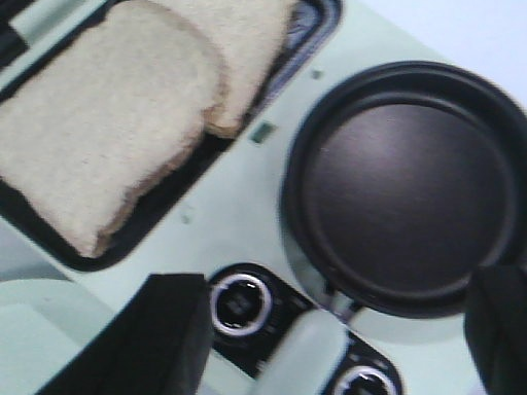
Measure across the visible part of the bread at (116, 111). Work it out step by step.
Physical size ≈ 13.4 cm
Edges: (29, 201), (195, 30)
Size in pixels = √((195 − 29)² + (201 − 30)²) = 238 px
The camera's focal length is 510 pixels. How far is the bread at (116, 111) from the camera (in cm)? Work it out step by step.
Depth = focal length × physical size ÷ size in pixels = 510 × 13.4 ÷ 238 = 28.7 cm
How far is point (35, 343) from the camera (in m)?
0.32
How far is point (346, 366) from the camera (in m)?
0.27
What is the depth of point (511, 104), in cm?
32.6
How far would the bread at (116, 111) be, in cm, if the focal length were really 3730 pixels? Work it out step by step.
Depth = focal length × physical size ÷ size in pixels = 3730 × 13.4 ÷ 238 = 210.0 cm
